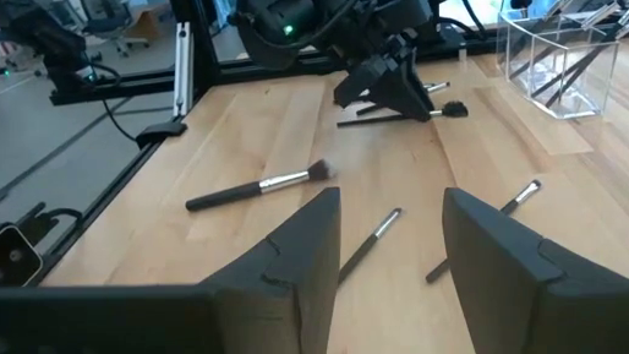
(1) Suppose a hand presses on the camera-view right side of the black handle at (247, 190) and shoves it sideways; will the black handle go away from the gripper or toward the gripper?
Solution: away from the gripper
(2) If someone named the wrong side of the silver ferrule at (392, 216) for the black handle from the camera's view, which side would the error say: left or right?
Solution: right
